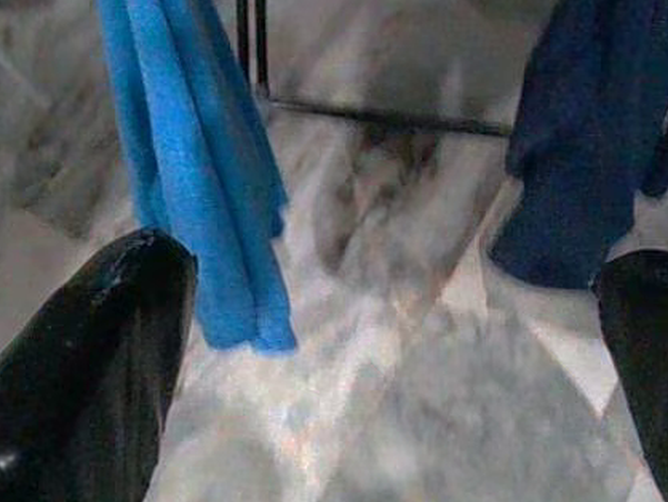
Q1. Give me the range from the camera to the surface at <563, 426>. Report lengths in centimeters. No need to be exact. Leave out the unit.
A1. 76

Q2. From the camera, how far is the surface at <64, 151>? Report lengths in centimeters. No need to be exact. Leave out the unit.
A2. 101

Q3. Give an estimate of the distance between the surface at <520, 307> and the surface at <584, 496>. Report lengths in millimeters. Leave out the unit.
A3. 238

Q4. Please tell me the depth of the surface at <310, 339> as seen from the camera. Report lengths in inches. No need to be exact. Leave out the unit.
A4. 32

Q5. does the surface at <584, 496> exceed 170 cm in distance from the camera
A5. no

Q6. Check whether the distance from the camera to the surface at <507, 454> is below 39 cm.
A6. no

